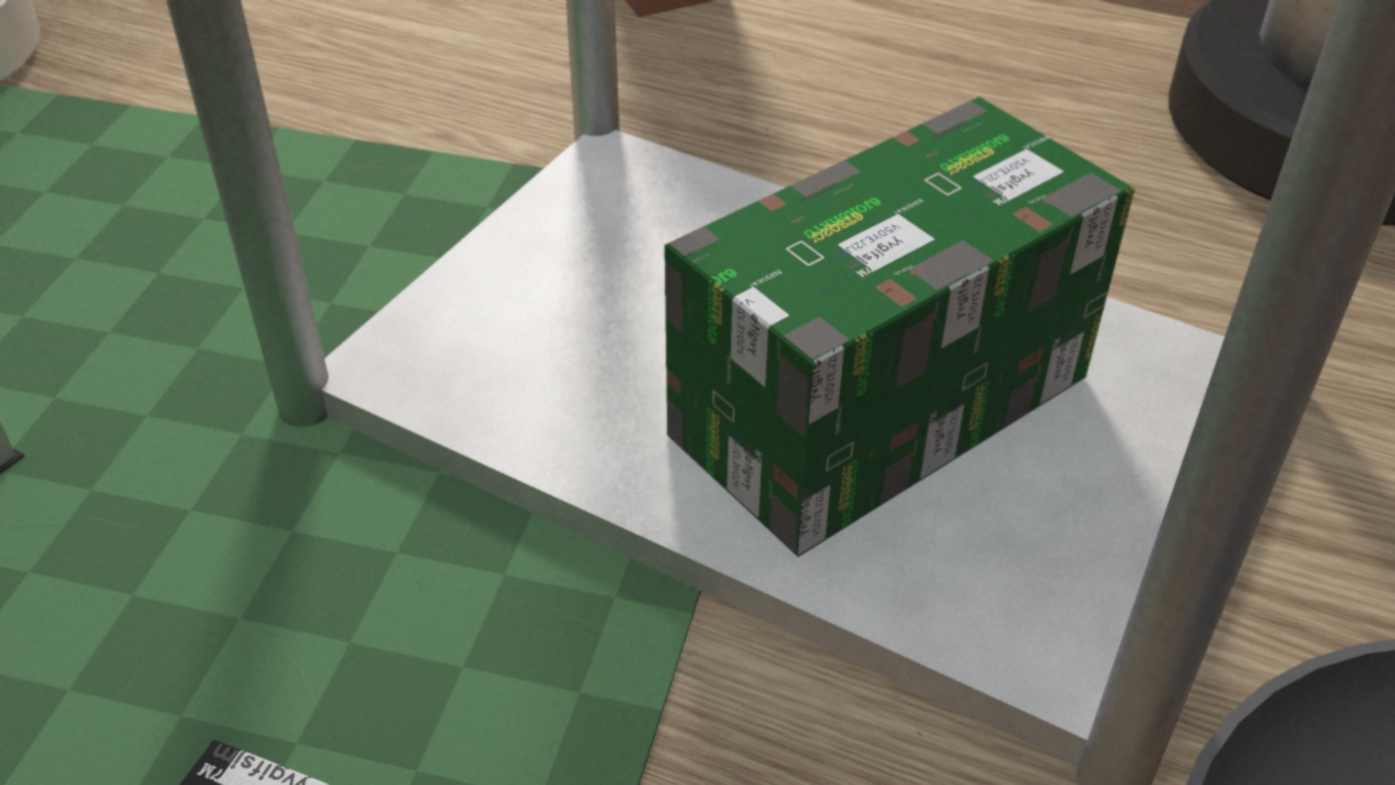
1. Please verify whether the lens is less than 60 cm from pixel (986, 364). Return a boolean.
True
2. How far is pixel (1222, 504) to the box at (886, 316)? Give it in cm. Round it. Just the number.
11
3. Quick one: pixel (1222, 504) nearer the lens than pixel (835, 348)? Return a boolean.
True
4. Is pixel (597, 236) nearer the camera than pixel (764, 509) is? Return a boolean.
False
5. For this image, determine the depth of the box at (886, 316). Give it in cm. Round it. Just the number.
37
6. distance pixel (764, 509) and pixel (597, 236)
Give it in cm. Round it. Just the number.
15
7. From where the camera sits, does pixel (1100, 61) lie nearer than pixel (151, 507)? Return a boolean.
False
